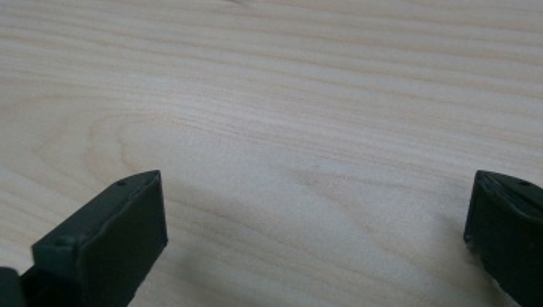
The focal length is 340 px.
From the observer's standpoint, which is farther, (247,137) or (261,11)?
(261,11)

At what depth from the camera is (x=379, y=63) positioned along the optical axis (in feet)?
0.442

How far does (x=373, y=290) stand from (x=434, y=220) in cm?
2.9

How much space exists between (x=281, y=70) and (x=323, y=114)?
0.093 ft

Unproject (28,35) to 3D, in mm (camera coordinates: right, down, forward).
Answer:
(-120, -59, 173)

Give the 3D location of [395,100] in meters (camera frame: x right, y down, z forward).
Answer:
(0.046, -0.020, 0.124)

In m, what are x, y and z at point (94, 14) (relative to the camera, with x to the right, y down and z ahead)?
(-0.089, -0.070, 0.175)

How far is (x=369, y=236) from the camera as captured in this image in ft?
0.328

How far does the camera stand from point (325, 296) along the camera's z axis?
0.093m

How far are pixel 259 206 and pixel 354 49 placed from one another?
0.078 m

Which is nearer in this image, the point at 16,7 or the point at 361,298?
the point at 361,298

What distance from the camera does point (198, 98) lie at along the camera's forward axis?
0.448ft

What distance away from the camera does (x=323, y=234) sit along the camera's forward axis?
0.334 feet

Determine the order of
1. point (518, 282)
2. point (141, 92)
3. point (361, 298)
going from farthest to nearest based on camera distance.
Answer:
point (141, 92)
point (361, 298)
point (518, 282)

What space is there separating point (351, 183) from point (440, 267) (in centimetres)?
3.5

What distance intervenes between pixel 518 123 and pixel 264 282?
0.100 m

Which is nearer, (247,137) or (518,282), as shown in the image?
(518,282)

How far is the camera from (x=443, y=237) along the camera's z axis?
0.097 metres

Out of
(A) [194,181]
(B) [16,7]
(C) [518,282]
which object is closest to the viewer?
(C) [518,282]

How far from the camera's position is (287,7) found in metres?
0.160

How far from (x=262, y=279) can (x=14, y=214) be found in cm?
9.1

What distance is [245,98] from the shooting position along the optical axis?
133 mm

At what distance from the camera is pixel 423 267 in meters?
0.093
